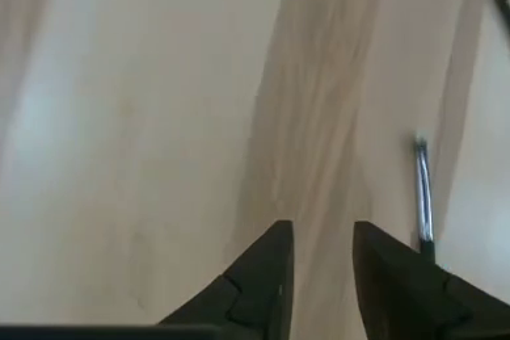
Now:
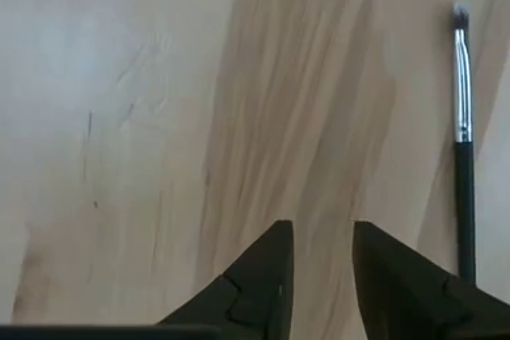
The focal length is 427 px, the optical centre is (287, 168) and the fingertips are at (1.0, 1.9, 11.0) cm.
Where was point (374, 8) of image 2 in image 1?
[355, 136]
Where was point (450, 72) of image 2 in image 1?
[414, 185]
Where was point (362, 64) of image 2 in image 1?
[347, 180]
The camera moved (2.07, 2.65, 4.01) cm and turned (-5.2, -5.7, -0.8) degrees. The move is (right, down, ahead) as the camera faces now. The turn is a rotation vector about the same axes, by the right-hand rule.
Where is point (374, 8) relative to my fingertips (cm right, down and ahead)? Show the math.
Same point in image 1: (355, 136)
Lens distortion: small
Corrected for the turn = (355, 136) rotated by (5.2, 5.7, 0.8) degrees = (401, 97)
Parallax in y = 97 - 8 = 89 px
Pixels from centre = 97 - 168 = -71 px
Depth = (focal length * move down - pixels from centre * move ahead) / parallax = (427 * 2.65 - (-71) * 4.01) / 89 = (1131.55 - (-284.71)) / 89 = 1416.26 / 89 = 15.9 cm
Right of the camera = (x - centre x) * depth / focal length = (374 - 287) * 15.9 / 427 = 3.2 cm
Down from the camera = (y - centre y) * depth / focal length = (8 - 168) * 15.9 / 427 = -6.0 cm
From the fingertips = (right, down, depth) - fingertips = (3.2, -6.0, 15.9) - (1.0, 1.9, 11.0) = (2.2, -7.9, 4.9) cm
Is that point where the fingertips would close? no
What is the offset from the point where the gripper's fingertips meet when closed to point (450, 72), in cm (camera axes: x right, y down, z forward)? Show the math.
Same point in image 1: (414, 185)
Lens distortion: small
Corrected for the turn = (414, 185) rotated by (5.2, 5.7, 0.8) degrees = (462, 148)
Parallax in y = 148 - 72 = 76 px
Pixels from centre = 148 - 168 = -20 px
Depth = (focal length * move down - pixels from centre * move ahead) / parallax = (427 * 2.65 - (-20) * 4.01) / 76 = (1131.55 - (-80.2)) / 76 = 1211.75 / 76 = 15.9 cm
Right of the camera = (x - centre x) * depth / focal length = (450 - 287) * 15.9 / 427 = 6.1 cm
Down from the camera = (y - centre y) * depth / focal length = (72 - 168) * 15.9 / 427 = -3.6 cm
From the fingertips = (right, down, depth) - fingertips = (6.1, -3.6, 15.9) - (1.0, 1.9, 11.0) = (5.1, -5.5, 4.9) cm
Is that point where the fingertips would close? no
